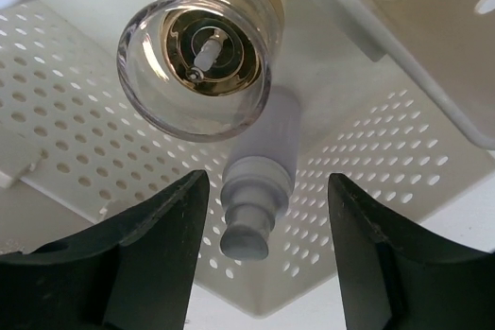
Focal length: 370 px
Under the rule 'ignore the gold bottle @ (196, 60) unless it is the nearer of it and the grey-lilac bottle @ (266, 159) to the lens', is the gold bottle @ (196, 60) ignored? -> No.
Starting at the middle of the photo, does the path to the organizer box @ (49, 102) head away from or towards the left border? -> Towards.
